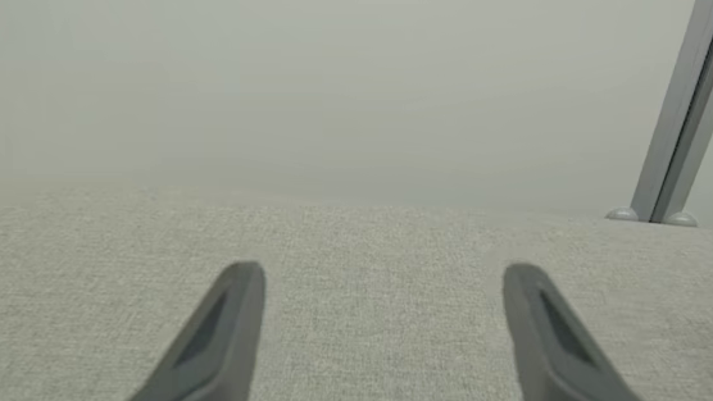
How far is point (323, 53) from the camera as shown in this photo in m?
0.68

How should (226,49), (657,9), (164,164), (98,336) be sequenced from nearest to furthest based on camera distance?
1. (98,336)
2. (657,9)
3. (226,49)
4. (164,164)

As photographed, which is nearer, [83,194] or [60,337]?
[60,337]

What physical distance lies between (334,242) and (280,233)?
0.112ft

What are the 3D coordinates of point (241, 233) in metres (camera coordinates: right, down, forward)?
(-0.067, 0.020, 0.379)

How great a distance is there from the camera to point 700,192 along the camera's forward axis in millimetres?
706

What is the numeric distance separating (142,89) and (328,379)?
1.813ft

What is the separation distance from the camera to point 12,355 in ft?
0.89

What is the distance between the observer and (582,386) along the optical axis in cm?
7.4

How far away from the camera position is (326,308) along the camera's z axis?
30.7 centimetres

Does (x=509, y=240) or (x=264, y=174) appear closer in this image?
(x=509, y=240)

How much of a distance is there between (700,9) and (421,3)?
28.1 cm

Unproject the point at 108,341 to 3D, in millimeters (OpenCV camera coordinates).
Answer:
(-108, 62, 279)

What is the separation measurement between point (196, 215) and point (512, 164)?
0.42 metres

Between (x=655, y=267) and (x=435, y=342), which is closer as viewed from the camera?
(x=435, y=342)

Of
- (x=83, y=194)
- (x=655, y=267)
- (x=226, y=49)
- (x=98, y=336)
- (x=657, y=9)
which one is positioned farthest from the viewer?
(x=226, y=49)

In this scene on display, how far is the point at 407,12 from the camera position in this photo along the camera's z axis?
65.2 centimetres

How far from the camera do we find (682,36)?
0.63 meters

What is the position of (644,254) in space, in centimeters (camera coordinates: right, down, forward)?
(17.7, 3.3, 37.5)

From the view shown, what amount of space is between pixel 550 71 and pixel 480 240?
1.137 ft

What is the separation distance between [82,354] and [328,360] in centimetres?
10.4

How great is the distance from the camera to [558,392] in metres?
0.07

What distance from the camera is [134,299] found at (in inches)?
12.18
